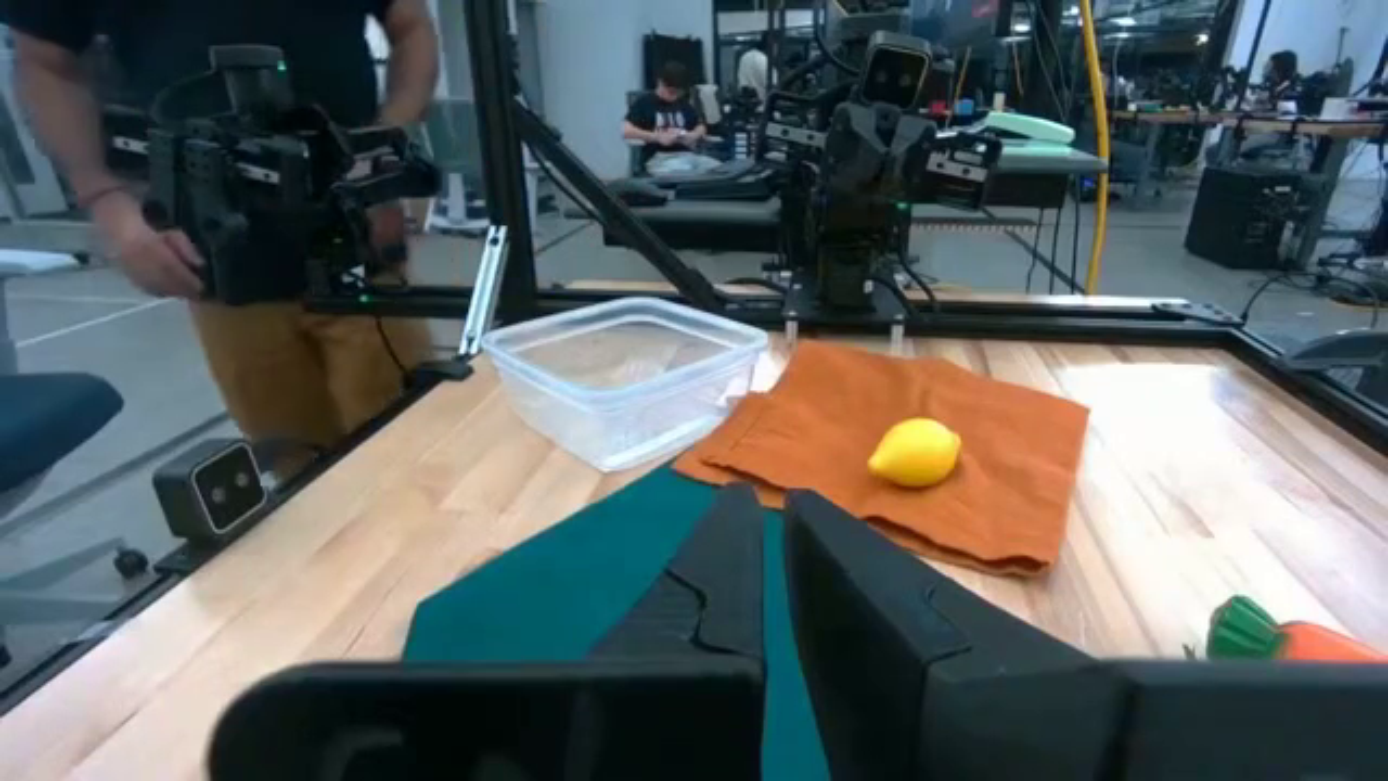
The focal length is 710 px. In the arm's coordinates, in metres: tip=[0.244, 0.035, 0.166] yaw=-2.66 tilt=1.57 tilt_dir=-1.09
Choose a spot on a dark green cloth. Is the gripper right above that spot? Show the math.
Dark green cloth: pixel (532, 608)
Where the gripper would land: below the picture
Offset right in the picture ~ -0.090 m
Offset up in the picture ~ 0.194 m
Picture right, in the arm's axes = (cos(yaw), sin(yaw)) = (cos(-2.66), sin(-2.66)) = (-0.886, -0.463)
Picture up, in the arm's axes = (-sin(yaw), cos(yaw)) = (0.463, -0.886)
Move = offset right * picture right + offset up * picture up = -0.090 * (-0.886, -0.463) + 0.194 * (0.463, -0.886) = (0.170, -0.130) m
Goal = tip + move = (0.244, 0.035) + (0.170, -0.130) = (0.414, -0.095) m
Distance to move = sqrt(0.170**2 + (-0.130)**2) = 0.214 m
Lined up (within 0.02 m)? 0.214 >= 0.02, so no
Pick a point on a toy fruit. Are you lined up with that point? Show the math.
Toy fruit: pixel (914, 458)
Where the gripper would land: below the picture
Offset right in the picture ~ 0.127 m
Offset up in the picture ~ 0.298 m
Picture right, in the arm's axes = (cos(yaw), sin(yaw)) = (cos(-2.66), sin(-2.66)) = (-0.886, -0.463)
Picture up, in the arm's axes = (-sin(yaw), cos(yaw)) = (0.463, -0.886)
Move = offset right * picture right + offset up * picture up = 0.127 * (-0.886, -0.463) + 0.298 * (0.463, -0.886) = (0.025, -0.323) m
Goal = tip + move = (0.244, 0.035) + (0.025, -0.323) = (0.269, -0.288) m
Distance to move = sqrt(0.025**2 + (-0.323)**2) = 0.324 m
Lined up (within 0.02 m)? 0.324 >= 0.02, so no
